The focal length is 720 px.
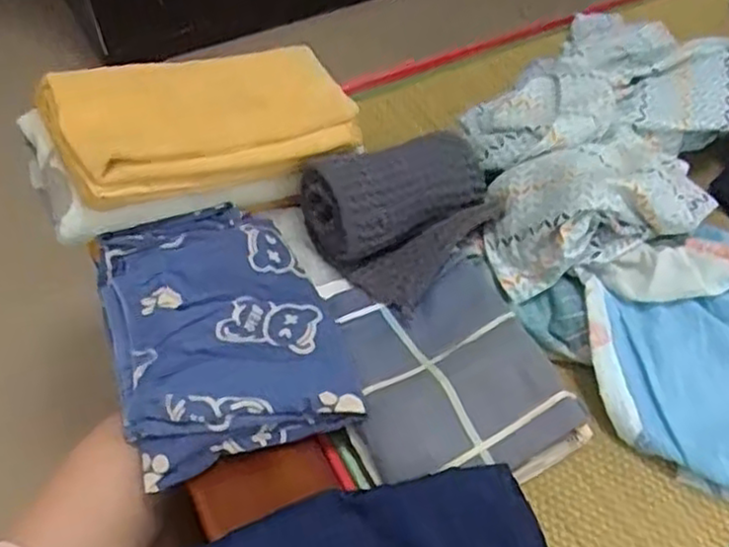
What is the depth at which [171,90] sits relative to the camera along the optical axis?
2.420 feet

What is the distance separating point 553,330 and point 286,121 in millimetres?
358

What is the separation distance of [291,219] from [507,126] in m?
0.274

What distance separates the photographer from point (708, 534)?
637 millimetres

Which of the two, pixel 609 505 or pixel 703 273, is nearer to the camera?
pixel 609 505

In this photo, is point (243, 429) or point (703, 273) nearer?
point (243, 429)

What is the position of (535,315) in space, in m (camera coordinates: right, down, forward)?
(0.176, 0.043, 0.739)

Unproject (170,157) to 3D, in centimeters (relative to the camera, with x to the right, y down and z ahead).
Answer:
(-19.1, -11.4, 71.0)

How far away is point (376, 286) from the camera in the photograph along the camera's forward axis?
75.8 cm

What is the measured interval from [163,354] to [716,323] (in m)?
0.535

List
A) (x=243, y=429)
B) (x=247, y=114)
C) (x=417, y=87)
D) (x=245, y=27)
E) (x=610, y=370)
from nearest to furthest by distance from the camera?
(x=243, y=429) < (x=610, y=370) < (x=247, y=114) < (x=417, y=87) < (x=245, y=27)

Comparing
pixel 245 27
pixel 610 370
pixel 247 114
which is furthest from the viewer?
pixel 245 27

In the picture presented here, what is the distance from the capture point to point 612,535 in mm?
637

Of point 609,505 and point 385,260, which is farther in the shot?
point 385,260

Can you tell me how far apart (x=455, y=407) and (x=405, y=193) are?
0.221 metres

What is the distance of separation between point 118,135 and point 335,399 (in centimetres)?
33.2

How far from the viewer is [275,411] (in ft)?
2.025

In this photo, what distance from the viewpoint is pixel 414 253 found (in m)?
0.762

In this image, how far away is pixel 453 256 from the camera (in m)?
0.748

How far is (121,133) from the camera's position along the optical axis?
0.700 metres

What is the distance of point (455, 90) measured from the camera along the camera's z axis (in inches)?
41.79

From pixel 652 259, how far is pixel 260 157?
41.9 cm

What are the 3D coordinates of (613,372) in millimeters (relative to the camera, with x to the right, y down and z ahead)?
(239, 95, 691)
